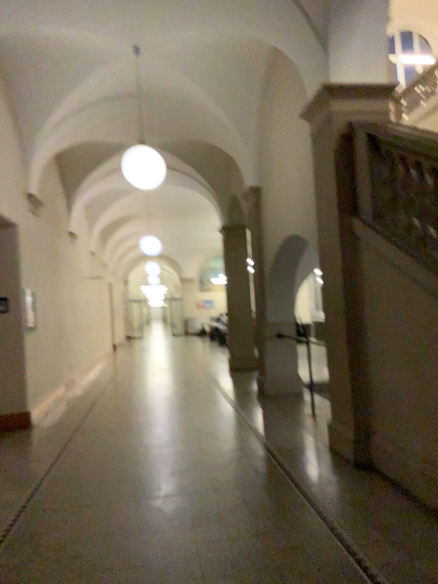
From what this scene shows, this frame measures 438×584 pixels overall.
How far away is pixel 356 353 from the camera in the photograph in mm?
4250

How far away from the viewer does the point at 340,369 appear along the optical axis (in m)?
4.34

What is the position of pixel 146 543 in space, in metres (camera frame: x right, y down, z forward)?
(-0.44, 1.59, 3.02)

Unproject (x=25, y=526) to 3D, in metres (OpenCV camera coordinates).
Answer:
(-1.31, 1.64, 3.33)

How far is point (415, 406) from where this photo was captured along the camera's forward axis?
3416mm

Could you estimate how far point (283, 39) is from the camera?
474 cm

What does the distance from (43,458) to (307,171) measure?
3875mm

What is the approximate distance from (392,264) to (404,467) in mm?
1485

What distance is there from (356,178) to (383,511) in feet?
8.59

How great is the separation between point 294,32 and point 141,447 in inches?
171

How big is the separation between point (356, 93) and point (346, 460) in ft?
10.7

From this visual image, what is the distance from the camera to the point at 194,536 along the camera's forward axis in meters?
3.07

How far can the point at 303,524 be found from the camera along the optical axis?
3.14 metres

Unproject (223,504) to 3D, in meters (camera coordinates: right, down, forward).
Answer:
(0.04, 1.58, 3.54)

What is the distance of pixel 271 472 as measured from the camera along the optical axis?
13.7 feet

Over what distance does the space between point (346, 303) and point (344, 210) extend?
2.74ft

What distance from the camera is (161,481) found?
4.06 m

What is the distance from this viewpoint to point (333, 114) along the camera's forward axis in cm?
449
